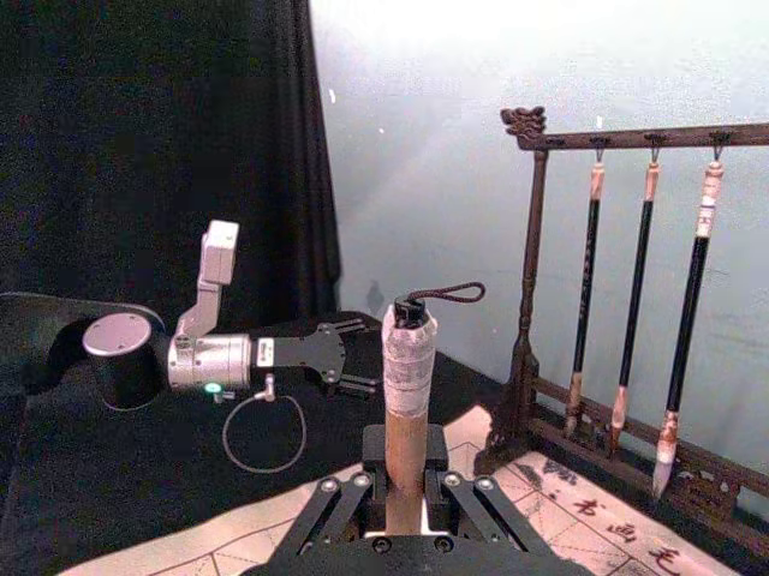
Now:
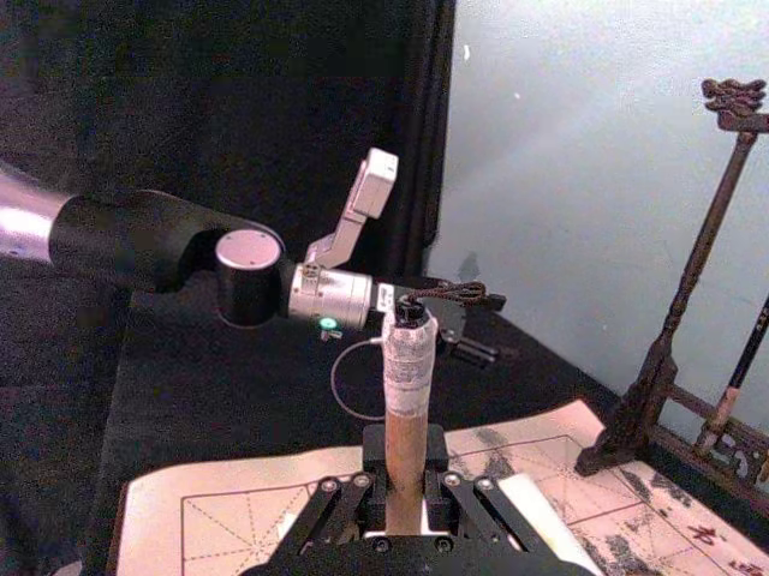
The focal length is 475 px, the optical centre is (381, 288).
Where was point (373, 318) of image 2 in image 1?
[255, 374]
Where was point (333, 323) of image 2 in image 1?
[217, 387]
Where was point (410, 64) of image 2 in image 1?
[282, 115]
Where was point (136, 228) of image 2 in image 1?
out of view
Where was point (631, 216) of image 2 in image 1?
[492, 227]
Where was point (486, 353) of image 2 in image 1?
[366, 385]
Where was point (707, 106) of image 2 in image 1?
[508, 131]
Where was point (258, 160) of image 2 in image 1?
[145, 231]
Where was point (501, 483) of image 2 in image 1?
hidden
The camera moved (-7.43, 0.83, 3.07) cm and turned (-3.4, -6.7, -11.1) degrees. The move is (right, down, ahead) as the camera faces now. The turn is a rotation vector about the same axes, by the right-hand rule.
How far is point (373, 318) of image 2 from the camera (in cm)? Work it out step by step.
Match in image 1: (255, 374)
Lens distortion: small
Without the rotation = (255, 374) rotated by (3.4, 6.7, 11.1) degrees = (302, 324)
Shift in x = 302 - 373 = -71 px
Pixels from centre = 302 - 381 = -79 px
Depth = (focal length · move right - pixels from centre · move ahead) / shift = (475 · (-7.43) - (-79) · 3.07) / (-71) = (-3529.25 - (-242.53)) / (-71) = -3286.72 / (-71) = 46.3 cm
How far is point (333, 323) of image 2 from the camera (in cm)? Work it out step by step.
Match in image 1: (217, 387)
Lens distortion: small
Without the rotation = (217, 387) rotated by (3.4, 6.7, 11.1) degrees = (265, 329)
Shift in x = 265 - 333 = -68 px
Pixels from centre = 265 - 381 = -116 px
Depth = (focal length · move right - pixels from centre · move ahead) / shift = (475 · (-7.43) - (-116) · 3.07) / (-68) = (-3529.25 - (-356.12)) / (-68) = -3173.13 / (-68) = 46.7 cm
